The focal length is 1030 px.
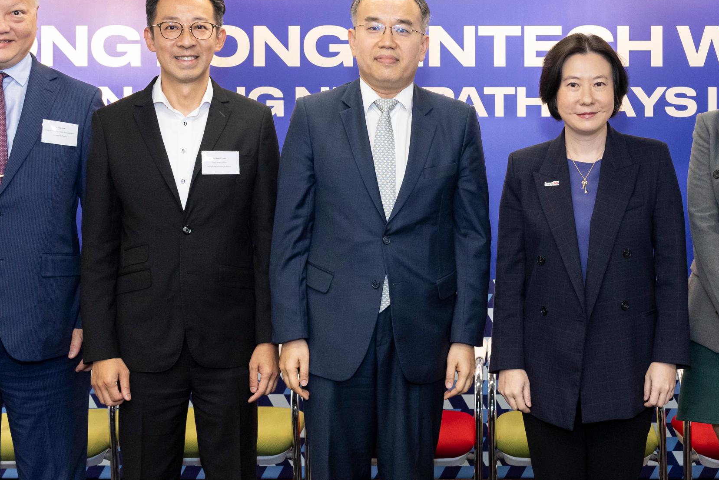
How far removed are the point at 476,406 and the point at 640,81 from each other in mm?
2205

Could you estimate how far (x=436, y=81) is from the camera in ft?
16.8

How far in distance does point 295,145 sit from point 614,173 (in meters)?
0.87

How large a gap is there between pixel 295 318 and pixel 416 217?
1.39ft

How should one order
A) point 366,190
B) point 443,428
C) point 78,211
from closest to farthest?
point 366,190 < point 443,428 < point 78,211

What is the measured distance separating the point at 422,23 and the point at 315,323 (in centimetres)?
88

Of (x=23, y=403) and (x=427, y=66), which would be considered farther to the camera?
(x=427, y=66)

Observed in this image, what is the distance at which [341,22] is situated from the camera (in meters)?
5.21

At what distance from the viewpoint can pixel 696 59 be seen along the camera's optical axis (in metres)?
5.04

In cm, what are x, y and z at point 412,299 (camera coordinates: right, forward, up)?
(14, 278, -16)

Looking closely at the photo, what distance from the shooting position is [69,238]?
304cm

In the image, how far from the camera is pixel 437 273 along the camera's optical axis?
281 centimetres

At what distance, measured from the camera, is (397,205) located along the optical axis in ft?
9.10

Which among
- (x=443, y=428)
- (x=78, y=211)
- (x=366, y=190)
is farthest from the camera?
(x=78, y=211)

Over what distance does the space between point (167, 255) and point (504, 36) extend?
2.79 meters

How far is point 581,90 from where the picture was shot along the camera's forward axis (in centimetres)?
273

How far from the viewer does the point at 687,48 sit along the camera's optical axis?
504 centimetres

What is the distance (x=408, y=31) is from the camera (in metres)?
2.81

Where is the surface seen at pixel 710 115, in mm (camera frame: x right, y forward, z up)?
(1008, 2908, 357)

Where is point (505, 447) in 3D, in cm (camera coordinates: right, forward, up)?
(55, 387, -79)

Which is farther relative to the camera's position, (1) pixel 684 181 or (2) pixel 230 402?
(1) pixel 684 181

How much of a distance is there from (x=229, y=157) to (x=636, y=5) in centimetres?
295

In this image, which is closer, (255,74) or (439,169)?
(439,169)
